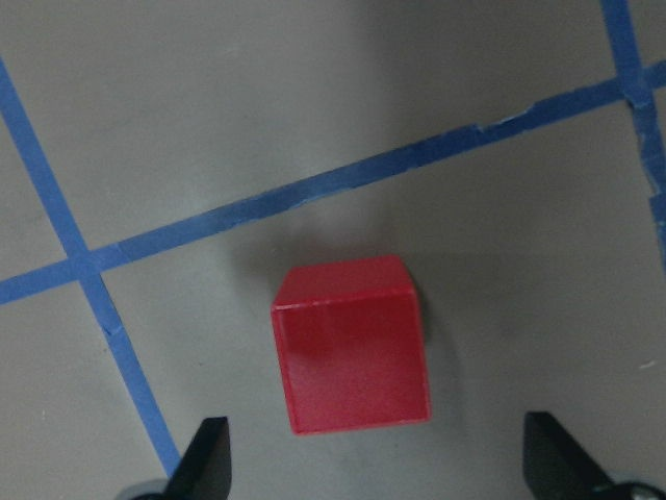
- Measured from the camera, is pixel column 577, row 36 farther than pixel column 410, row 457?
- no
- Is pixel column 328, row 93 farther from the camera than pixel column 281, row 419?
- no
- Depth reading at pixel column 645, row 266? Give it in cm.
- around 20.2 cm
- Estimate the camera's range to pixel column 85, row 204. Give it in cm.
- around 20.1 cm
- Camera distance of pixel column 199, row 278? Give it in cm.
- around 20.7 cm
